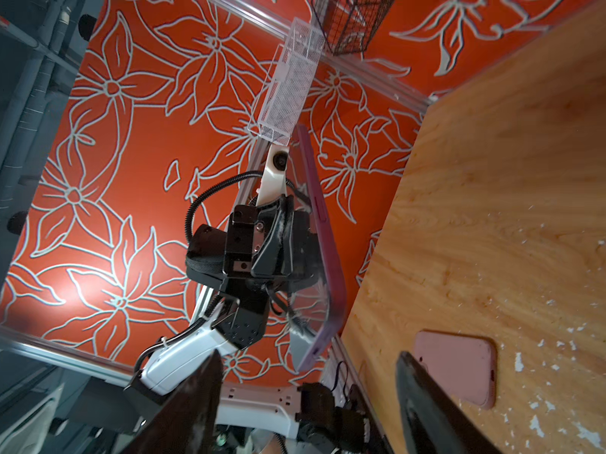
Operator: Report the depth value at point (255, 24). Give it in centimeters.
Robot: 72.2
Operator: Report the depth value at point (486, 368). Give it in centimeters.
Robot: 31.6
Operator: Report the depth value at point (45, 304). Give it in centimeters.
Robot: 73.0
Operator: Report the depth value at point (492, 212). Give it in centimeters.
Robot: 39.7
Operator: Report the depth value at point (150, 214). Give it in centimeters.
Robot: 73.8
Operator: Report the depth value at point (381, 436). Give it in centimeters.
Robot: 46.5
